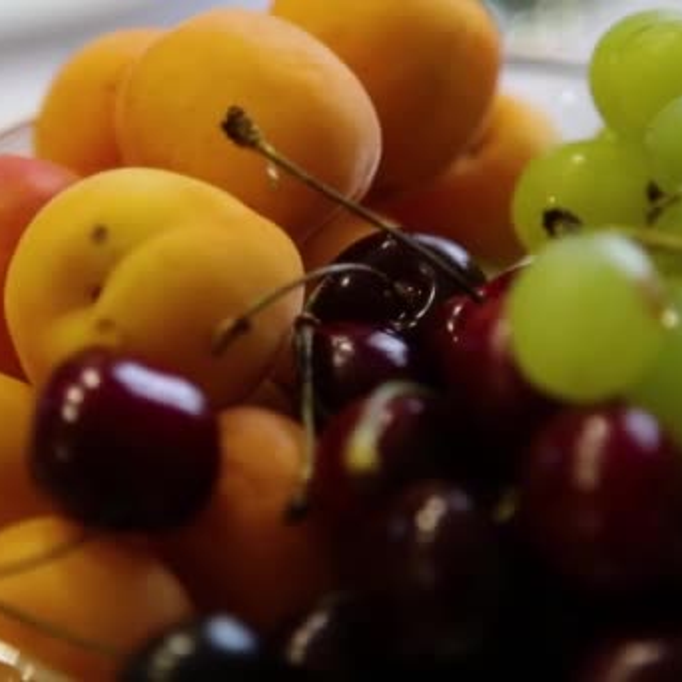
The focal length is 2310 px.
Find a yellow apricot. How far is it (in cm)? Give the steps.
Position in the image: (150, 280)
Edge pixels: (8, 266), (300, 296)
Span in pixels = √((300 - 8)² + (296 - 266)²) = 294 px
Actual span ≈ 4.0 cm
Depth = focal length · actual span / span in pixels = 2310 · 4.0 / 294 = 31.4 cm
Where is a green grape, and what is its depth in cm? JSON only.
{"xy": [677, 72], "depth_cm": 35.0}
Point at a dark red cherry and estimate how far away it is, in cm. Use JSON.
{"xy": [617, 503], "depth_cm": 26.6}
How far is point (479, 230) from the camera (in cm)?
40.1
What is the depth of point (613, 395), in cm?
27.7
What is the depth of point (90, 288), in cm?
31.9
